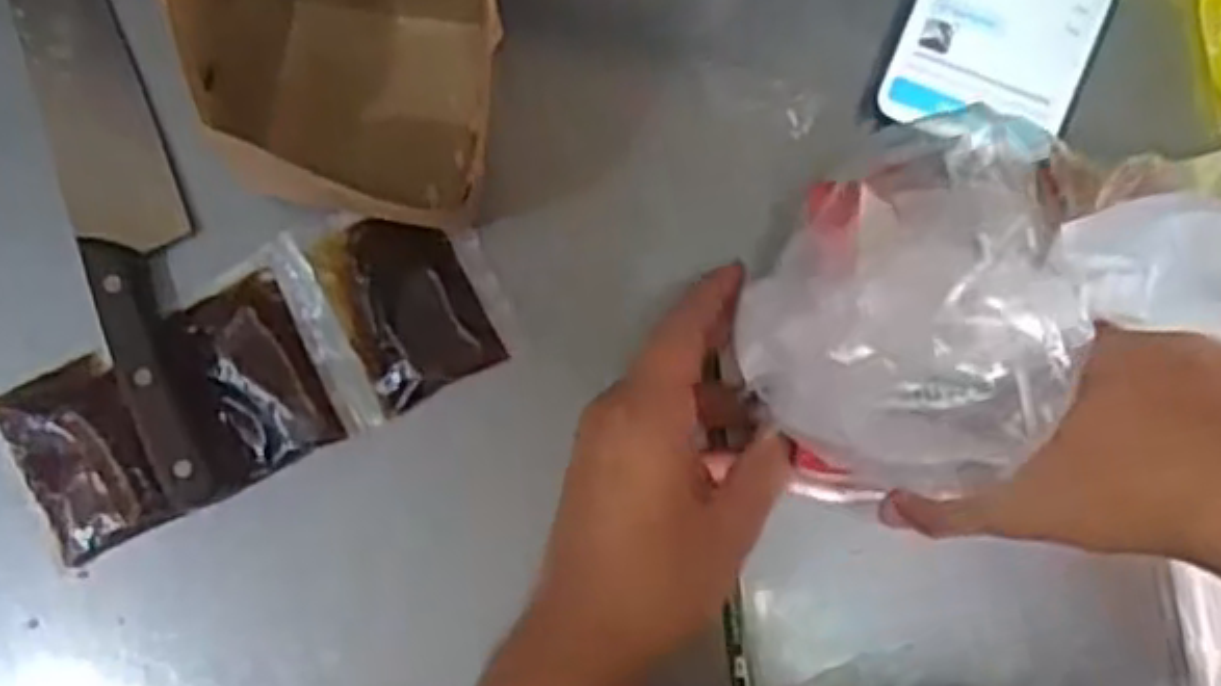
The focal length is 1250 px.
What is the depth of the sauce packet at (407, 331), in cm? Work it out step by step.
Opposite edges: (355, 222), (440, 391)
True span ≈ 7.7 cm
Apparent span = √((440 − 355)² + (391 − 222)²) = 189 px
Depth = focal length × true span ÷ apparent span = 1250 × 7.7 ÷ 189 = 50.9 cm
